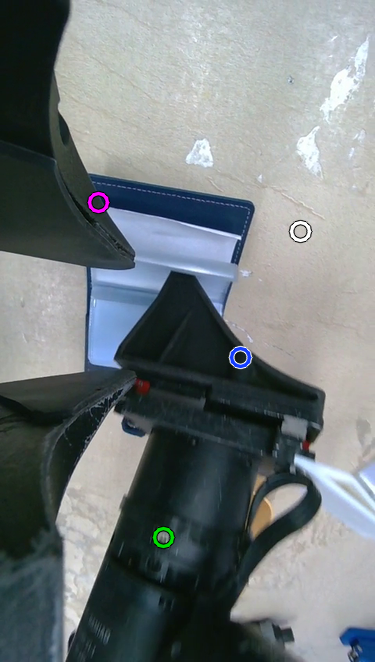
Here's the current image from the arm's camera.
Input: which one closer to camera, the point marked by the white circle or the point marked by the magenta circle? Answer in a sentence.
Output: The point marked by the magenta circle is nearer.
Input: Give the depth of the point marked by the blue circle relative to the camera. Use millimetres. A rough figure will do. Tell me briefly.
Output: 162mm from the camera.
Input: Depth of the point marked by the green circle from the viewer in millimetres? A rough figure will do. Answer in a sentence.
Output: That's 130mm.
